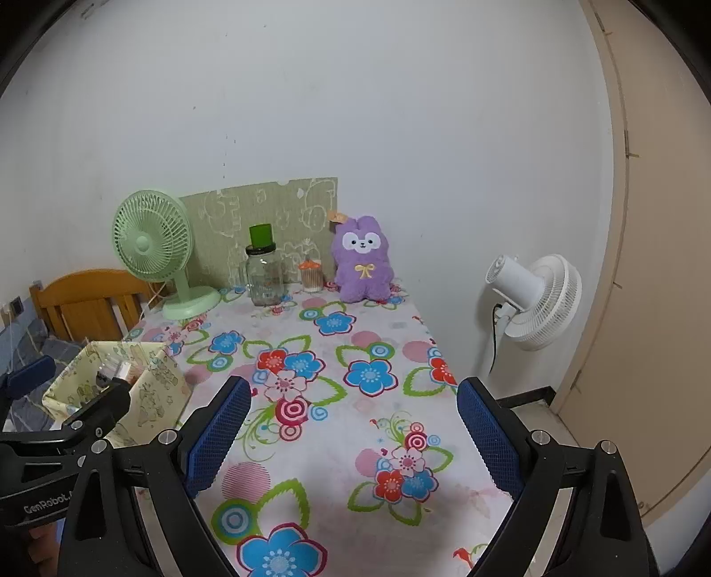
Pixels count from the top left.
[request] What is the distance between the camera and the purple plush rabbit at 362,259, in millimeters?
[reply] It's 618 millimeters away.
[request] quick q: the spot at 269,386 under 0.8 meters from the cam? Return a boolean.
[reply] true
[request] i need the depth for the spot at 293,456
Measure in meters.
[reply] Maybe 0.276 meters.
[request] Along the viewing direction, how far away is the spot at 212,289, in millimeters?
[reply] About 682 millimeters.
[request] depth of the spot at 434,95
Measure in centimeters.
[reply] I'd say 55.2 centimeters.
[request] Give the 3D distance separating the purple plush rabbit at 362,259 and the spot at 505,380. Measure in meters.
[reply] 0.877 meters or so.
